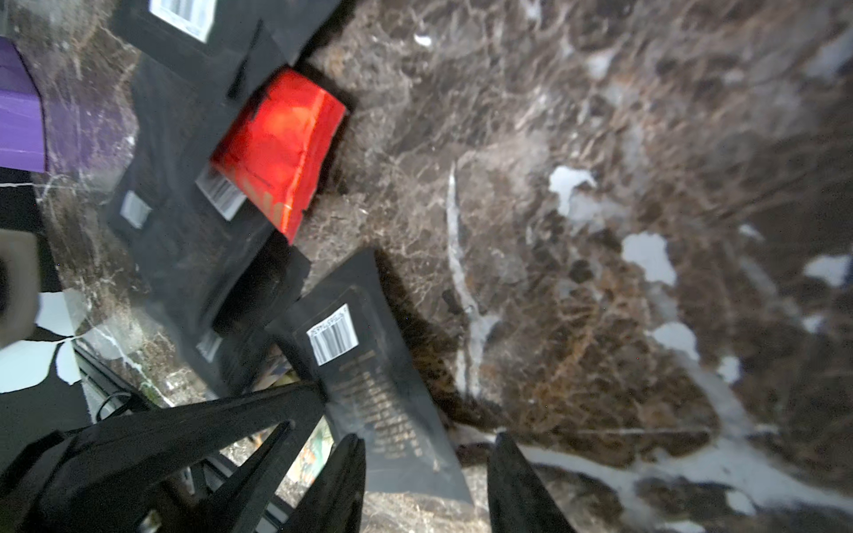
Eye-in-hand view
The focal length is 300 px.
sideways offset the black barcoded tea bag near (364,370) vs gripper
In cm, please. Approximately 2.3 centimetres to the left.
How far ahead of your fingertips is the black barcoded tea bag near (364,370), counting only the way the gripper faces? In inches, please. Estimated 1.1 inches.
